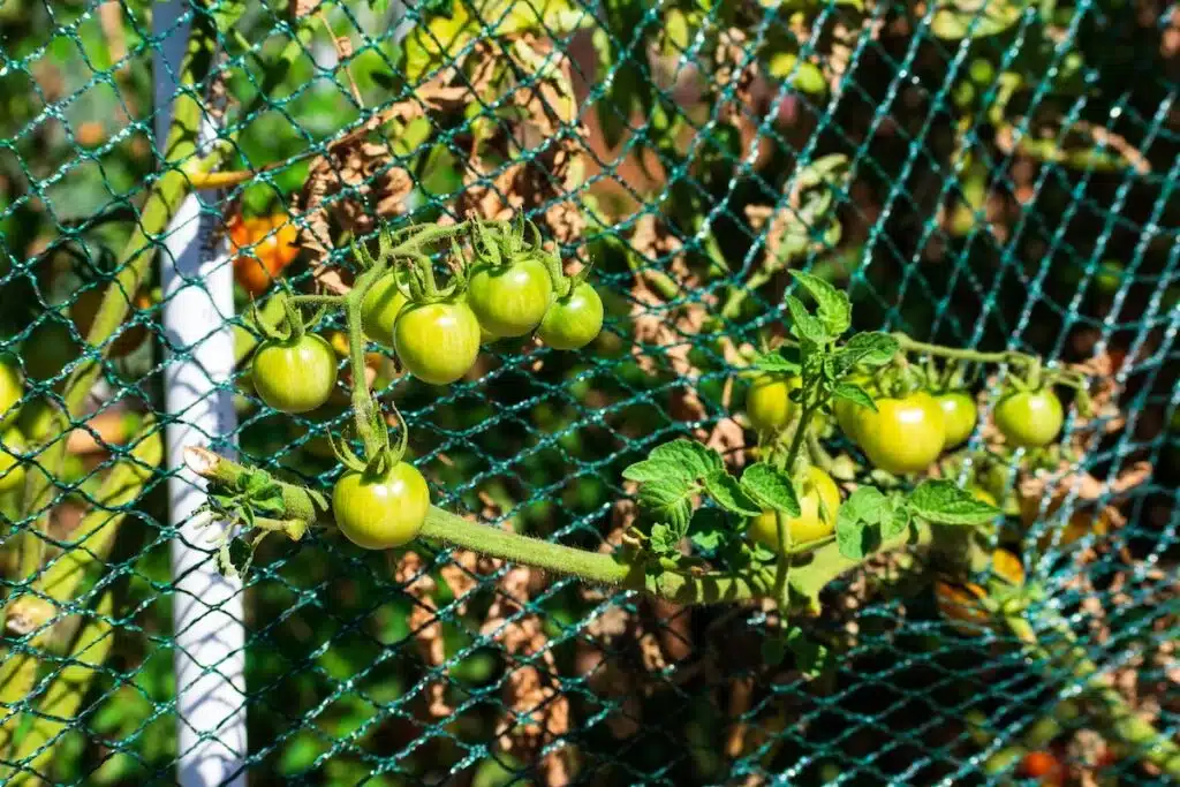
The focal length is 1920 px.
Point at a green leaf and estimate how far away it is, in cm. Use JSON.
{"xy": [950, 504], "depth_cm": 67.4}
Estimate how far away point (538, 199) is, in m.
0.746
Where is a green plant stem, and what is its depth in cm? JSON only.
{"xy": [581, 559], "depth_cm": 66.0}
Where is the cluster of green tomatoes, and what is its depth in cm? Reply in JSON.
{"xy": [428, 355], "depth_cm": 57.7}
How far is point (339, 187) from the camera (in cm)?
69.3
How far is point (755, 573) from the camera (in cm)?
71.3
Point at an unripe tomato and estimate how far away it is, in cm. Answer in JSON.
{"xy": [382, 506], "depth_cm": 58.6}
